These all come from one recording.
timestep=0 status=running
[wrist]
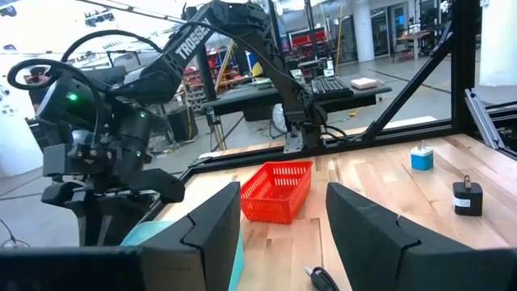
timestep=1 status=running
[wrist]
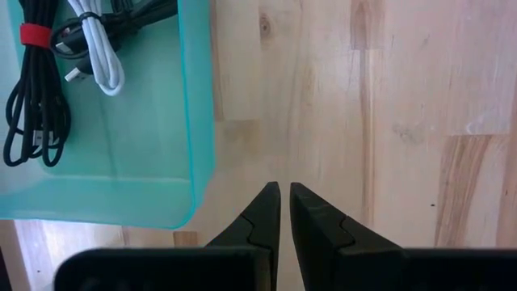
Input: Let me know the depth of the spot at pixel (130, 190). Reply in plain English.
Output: The scene depth at the spot at pixel (130, 190) is 23.5 centimeters.
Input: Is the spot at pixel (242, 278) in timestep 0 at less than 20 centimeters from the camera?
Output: no
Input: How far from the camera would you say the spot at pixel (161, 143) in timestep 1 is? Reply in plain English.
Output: The range from the camera to the spot at pixel (161, 143) in timestep 1 is 22.9 centimeters.
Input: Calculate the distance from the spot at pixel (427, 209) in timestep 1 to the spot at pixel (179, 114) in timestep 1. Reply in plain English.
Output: The distance separating the spot at pixel (427, 209) in timestep 1 and the spot at pixel (179, 114) in timestep 1 is roughly 22.0 centimeters.
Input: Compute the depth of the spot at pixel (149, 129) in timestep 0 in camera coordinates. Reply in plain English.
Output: The distance from the camera to the spot at pixel (149, 129) in timestep 0 is 36.9 centimeters.
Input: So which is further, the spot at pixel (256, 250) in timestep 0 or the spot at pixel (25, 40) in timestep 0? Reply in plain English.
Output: Of the spot at pixel (256, 250) in timestep 0 and the spot at pixel (25, 40) in timestep 0, the more remote from the camera is the spot at pixel (25, 40) in timestep 0.
